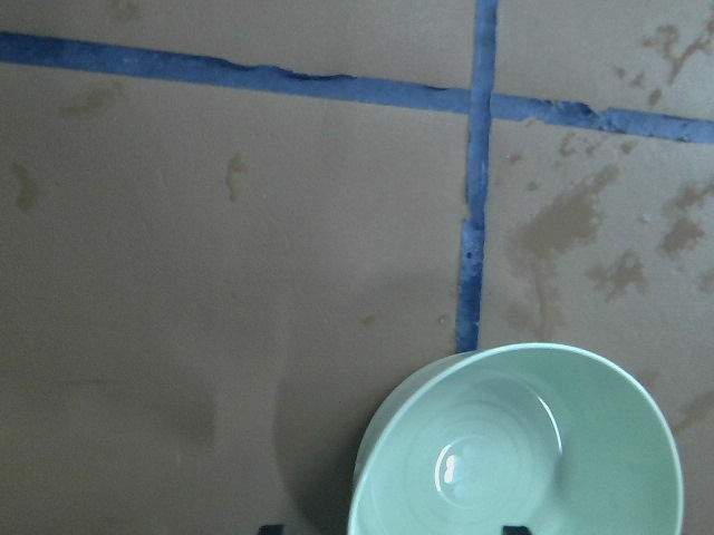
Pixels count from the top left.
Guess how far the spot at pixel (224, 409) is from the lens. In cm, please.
Roughly 19.1 centimeters
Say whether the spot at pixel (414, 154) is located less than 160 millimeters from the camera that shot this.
No
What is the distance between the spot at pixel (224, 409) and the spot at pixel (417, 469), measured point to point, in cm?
Roughly 7.7 centimeters
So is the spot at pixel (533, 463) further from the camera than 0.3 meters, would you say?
No
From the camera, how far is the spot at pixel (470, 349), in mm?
Roughly 210 millimeters
